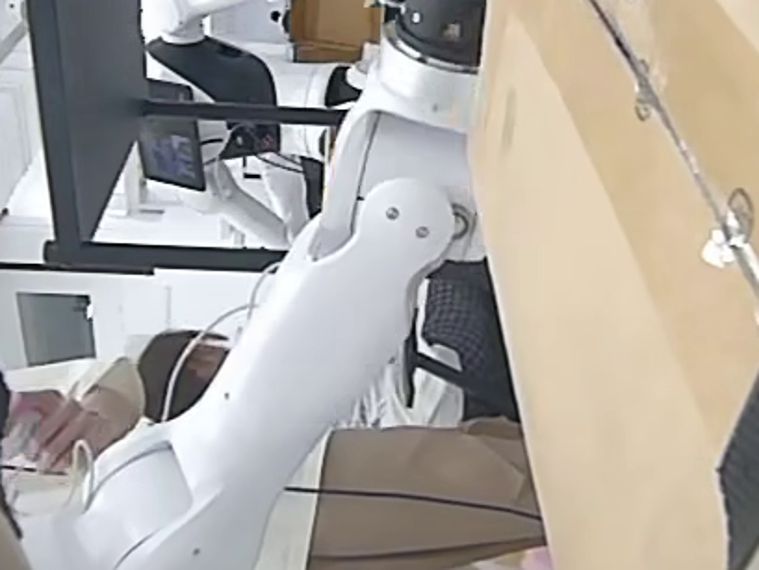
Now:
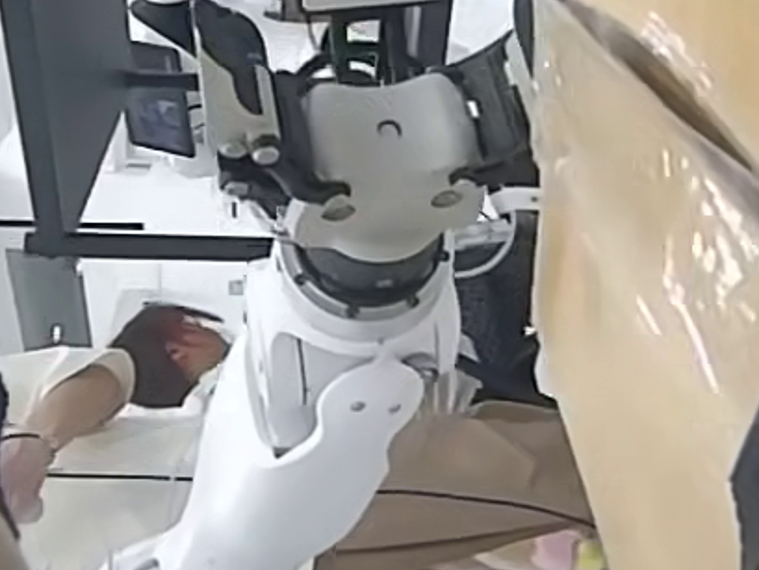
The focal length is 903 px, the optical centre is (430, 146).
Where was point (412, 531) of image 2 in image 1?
[406, 539]
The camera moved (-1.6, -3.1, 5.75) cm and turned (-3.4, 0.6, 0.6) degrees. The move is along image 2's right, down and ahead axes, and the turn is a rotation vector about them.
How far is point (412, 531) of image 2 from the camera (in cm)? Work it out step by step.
Same point in image 1: (406, 539)
Lens distortion: small
Without the rotation = (406, 539) rotated by (3.4, -0.6, -0.6) degrees = (401, 477)
Disparity in y = 477 − 531 = -54 px
Pixels from centre = 477 − 146 = 331 px
Depth = (focal length × move down − pixels from centre × move ahead) ÷ disparity = (903 × (-3.1) − 331 × 5.75) ÷ (-54) = (-2799.3 − 1903.25) ÷ (-54) = -4702.55 ÷ (-54) = 87.1 cm
